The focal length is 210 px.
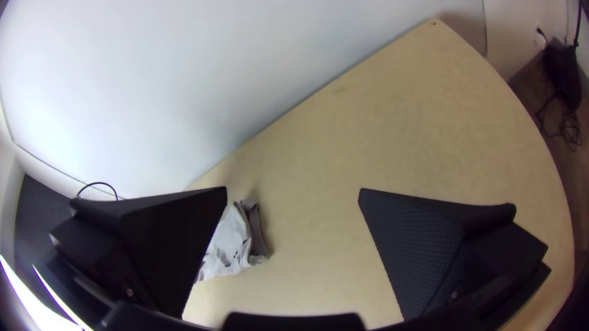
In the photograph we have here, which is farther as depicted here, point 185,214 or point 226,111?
point 226,111

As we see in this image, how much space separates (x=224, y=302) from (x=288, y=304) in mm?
260

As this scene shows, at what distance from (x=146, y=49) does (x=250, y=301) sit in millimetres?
659

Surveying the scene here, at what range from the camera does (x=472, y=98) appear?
0.857 ft

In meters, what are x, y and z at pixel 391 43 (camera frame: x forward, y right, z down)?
(0.463, 0.253, -0.251)

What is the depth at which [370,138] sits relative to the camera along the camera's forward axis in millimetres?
381

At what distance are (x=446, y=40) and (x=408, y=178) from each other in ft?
1.011

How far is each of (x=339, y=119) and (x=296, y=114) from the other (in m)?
0.138

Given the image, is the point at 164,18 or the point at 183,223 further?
the point at 164,18

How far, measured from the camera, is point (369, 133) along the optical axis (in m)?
0.388

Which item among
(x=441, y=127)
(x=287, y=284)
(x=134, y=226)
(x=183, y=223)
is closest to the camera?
(x=134, y=226)

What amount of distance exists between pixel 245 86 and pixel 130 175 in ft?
2.316

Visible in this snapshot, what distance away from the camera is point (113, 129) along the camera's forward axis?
512mm

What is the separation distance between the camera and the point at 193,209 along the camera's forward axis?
7.3 centimetres

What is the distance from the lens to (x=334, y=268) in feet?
1.065

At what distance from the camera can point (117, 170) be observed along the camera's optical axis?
0.682 meters

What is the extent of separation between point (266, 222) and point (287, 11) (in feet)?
1.563

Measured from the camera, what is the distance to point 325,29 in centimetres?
42.4

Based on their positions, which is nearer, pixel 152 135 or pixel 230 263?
pixel 230 263

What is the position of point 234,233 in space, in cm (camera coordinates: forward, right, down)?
(52.8, -16.2, 25.9)

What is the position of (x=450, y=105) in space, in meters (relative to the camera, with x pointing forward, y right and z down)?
(0.291, 0.274, -0.061)

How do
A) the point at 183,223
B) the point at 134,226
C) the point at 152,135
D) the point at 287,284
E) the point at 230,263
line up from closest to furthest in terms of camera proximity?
the point at 134,226 → the point at 183,223 → the point at 287,284 → the point at 230,263 → the point at 152,135

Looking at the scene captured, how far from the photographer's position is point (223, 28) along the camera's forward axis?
384 mm
